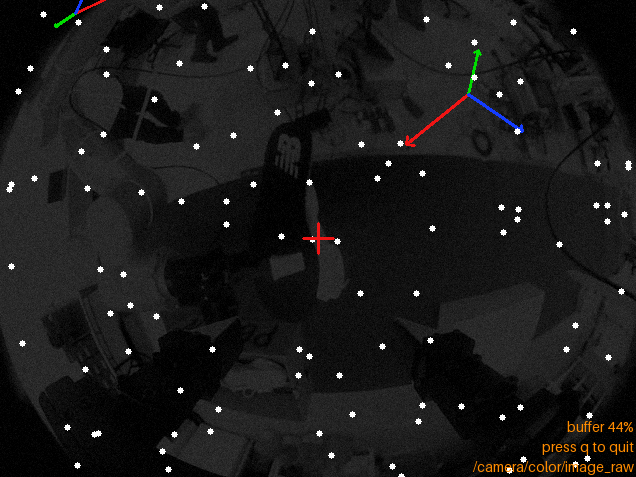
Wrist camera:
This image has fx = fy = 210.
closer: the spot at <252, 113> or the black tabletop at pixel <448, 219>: The black tabletop at pixel <448, 219>
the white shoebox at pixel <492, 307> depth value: 15.4 inches
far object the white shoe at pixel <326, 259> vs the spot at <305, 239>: The white shoe at pixel <326, 259>
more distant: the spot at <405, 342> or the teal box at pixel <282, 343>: The teal box at pixel <282, 343>
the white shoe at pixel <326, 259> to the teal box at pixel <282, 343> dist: 8.9 inches
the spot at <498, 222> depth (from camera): 17.0 inches
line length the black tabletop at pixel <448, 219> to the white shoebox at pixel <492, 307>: 10.6 inches
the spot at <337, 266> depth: 18.4 inches
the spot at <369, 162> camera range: 18.3 inches
